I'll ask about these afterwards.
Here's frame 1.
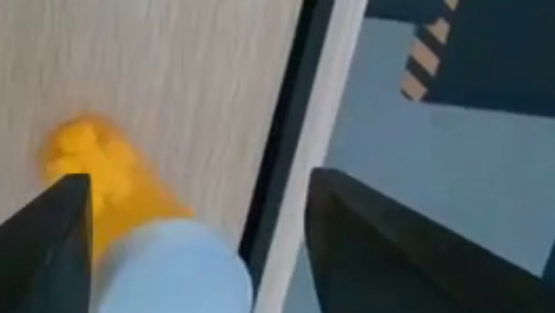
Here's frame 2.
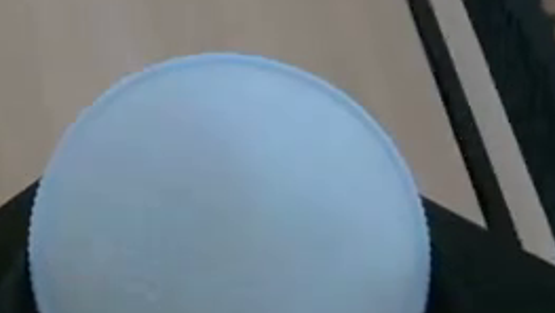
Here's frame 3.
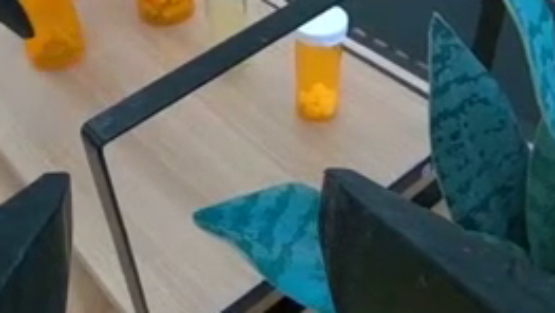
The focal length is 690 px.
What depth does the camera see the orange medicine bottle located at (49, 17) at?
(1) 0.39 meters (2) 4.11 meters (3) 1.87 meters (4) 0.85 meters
1
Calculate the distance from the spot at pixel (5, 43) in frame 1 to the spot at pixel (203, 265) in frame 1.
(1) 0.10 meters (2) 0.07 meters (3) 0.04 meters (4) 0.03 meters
2
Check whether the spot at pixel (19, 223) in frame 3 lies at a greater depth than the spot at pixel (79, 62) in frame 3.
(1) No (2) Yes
1
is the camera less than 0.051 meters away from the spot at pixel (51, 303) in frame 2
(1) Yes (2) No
2
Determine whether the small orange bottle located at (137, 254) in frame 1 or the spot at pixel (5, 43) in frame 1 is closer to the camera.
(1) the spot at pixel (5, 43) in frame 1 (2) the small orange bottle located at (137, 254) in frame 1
2
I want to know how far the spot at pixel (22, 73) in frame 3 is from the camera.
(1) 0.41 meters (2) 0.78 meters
1
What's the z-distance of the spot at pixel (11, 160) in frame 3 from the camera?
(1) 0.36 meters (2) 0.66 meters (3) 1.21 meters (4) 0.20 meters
1
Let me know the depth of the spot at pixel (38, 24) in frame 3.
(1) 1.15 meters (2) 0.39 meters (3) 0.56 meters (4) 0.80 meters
2
